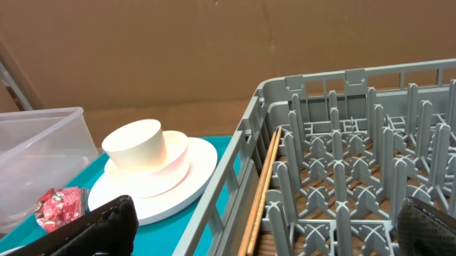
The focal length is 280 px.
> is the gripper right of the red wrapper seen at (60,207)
yes
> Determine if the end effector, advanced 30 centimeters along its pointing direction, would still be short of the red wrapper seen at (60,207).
no
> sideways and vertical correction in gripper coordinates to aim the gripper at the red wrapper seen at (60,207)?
left 28.5 centimeters, down 20.7 centimeters
